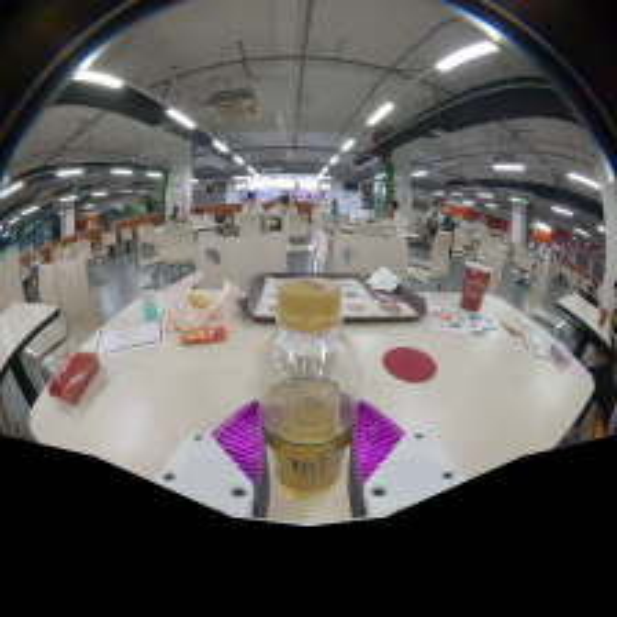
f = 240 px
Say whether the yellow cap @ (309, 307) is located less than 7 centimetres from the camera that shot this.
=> No.
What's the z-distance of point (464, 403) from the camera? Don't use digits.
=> Twenty-six centimetres.
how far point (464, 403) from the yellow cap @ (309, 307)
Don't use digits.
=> Thirty centimetres.
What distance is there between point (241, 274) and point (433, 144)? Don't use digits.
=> Six hundred eighty-six centimetres.
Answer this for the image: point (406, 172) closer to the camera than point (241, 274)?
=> No.
